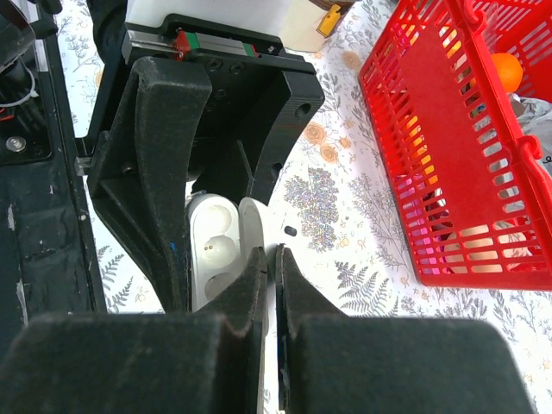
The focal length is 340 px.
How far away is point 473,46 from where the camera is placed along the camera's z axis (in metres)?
0.351

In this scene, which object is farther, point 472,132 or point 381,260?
point 381,260

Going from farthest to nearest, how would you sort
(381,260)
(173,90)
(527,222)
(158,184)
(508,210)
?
(381,260) > (508,210) > (527,222) > (158,184) > (173,90)

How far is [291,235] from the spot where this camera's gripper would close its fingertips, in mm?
326

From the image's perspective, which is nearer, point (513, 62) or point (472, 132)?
point (472, 132)

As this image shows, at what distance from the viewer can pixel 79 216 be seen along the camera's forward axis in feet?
1.326

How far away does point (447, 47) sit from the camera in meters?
0.393

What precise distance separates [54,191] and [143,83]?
38.2 centimetres

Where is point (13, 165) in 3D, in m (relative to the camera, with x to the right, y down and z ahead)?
(-0.312, -0.054, 0.397)

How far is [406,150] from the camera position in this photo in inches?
19.48

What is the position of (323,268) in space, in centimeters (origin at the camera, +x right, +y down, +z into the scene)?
(6.6, 8.1, 47.6)

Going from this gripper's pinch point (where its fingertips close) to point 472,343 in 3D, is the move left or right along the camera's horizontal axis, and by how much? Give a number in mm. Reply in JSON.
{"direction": "right", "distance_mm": 20}

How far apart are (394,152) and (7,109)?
20.53 inches

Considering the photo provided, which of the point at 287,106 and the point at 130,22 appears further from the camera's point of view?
the point at 287,106

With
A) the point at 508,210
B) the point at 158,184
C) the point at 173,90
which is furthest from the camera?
the point at 508,210

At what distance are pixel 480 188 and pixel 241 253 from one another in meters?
0.333

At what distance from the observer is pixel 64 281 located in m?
0.380

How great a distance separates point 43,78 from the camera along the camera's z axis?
0.436 metres

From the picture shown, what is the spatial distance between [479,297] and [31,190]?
2.152 ft

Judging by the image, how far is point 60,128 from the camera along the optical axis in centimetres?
42.5

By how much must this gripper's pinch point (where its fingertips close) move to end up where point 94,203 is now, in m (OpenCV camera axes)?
(-0.087, -0.022, 0.014)

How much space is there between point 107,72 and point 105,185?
0.048 metres

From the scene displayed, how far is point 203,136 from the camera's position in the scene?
0.157 metres

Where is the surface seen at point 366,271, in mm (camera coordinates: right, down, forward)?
(131, 89, 496)

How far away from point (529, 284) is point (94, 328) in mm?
413

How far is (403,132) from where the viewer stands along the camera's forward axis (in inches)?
19.63

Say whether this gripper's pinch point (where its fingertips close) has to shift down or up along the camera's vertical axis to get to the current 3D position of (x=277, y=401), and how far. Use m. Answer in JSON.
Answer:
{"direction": "down", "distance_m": 0.022}
